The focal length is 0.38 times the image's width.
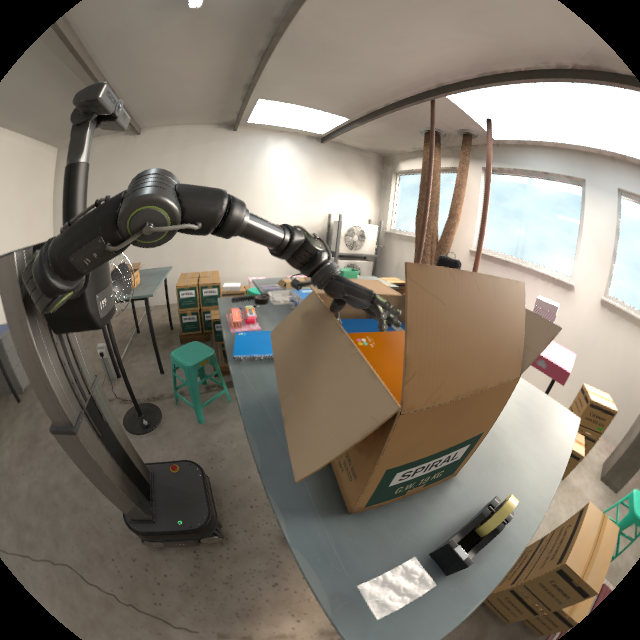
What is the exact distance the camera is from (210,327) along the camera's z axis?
2392 millimetres

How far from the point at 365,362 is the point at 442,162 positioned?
12.663 feet

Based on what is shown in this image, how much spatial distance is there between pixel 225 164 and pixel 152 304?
7.949 ft

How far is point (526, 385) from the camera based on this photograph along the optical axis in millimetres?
807

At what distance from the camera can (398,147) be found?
124.34 inches

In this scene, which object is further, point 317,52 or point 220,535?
point 317,52

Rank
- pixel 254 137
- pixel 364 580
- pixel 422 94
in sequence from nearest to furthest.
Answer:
pixel 364 580 < pixel 422 94 < pixel 254 137

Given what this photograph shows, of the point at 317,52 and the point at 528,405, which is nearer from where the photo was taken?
the point at 528,405

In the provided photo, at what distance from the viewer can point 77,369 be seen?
423mm

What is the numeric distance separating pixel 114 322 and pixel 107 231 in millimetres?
3484

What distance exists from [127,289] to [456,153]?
4.039 meters

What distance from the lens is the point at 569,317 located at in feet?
5.137

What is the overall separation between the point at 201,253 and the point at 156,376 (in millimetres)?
2152

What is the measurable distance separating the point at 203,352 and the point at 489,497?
1599mm

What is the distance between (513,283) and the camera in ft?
1.006

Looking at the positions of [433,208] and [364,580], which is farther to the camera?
[433,208]

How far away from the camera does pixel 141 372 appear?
174.7 cm

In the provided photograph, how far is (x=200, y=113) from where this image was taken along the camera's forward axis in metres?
2.027

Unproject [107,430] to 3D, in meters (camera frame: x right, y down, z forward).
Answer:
(-0.704, 0.366, 0.514)

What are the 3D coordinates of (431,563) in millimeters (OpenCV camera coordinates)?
(216, 471, 254)

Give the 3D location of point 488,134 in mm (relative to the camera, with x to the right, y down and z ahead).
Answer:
(1722, -1896, 1495)

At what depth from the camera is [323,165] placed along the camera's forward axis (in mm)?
3459

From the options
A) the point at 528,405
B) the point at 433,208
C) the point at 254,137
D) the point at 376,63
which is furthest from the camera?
the point at 254,137
